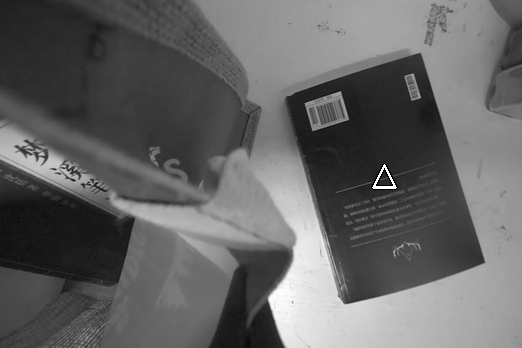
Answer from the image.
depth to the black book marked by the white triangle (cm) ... 21
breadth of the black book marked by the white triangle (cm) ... 15
